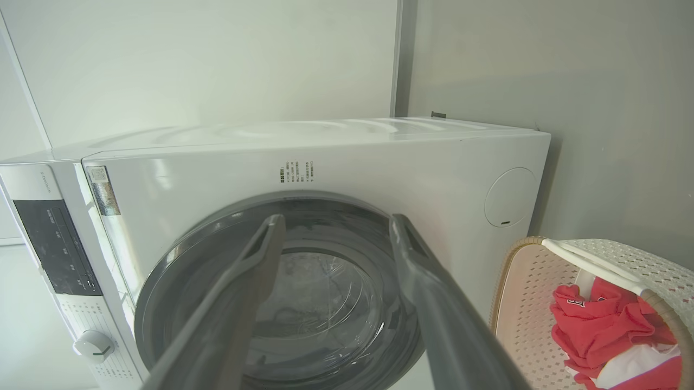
**closest to cam between the spot at pixel (201, 151) and the spot at pixel (81, 307)?**
the spot at pixel (201, 151)

**closest to cam between the spot at pixel (216, 303) and the spot at pixel (277, 165)?**
the spot at pixel (216, 303)

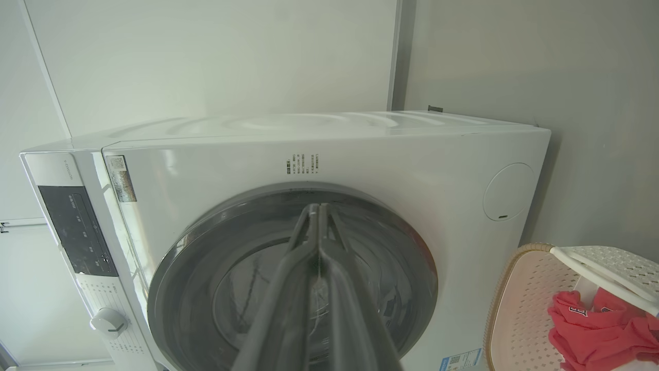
**closest to cam between the spot at pixel (330, 17) and the spot at pixel (211, 156)?**
the spot at pixel (211, 156)

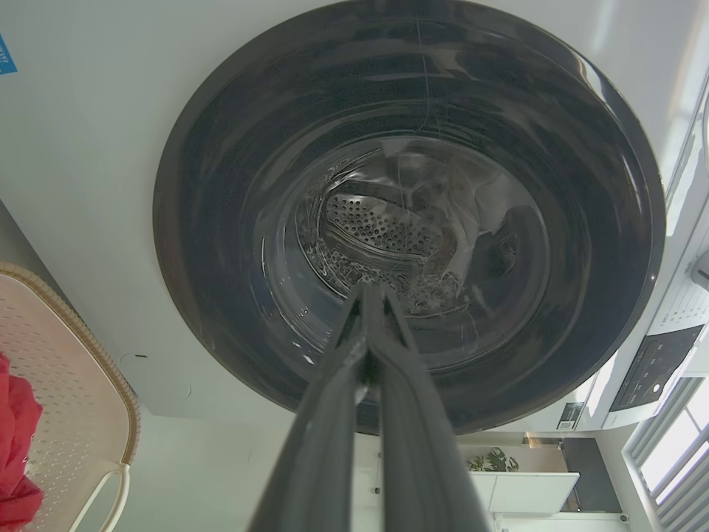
**closest to cam between the spot at pixel (148, 61) and the spot at pixel (82, 294)?**
the spot at pixel (148, 61)

